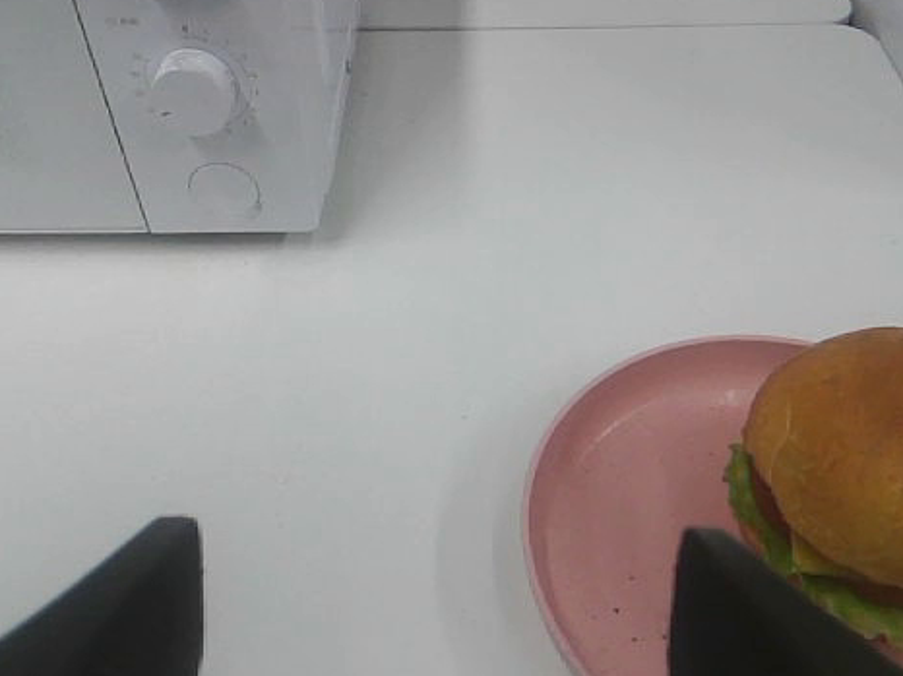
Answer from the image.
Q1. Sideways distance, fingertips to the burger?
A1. Taken left-right from the claw, the burger is located 0.151 metres right.

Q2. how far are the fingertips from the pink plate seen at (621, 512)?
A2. Distance from the fingertips to the pink plate: 0.298 metres.

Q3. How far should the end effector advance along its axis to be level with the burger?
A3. The gripper's remaining advance to be level with the burger is 0.175 metres.

